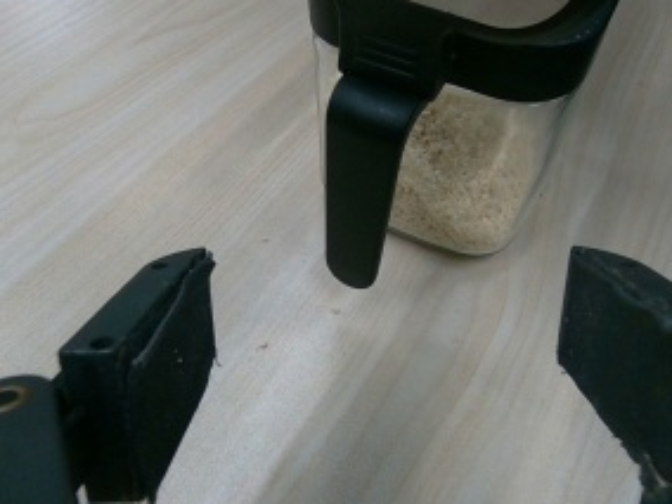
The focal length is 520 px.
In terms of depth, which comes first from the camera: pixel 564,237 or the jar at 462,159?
jar at 462,159

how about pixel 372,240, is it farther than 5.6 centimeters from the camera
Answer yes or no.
Yes.

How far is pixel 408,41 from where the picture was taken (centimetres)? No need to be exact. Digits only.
10

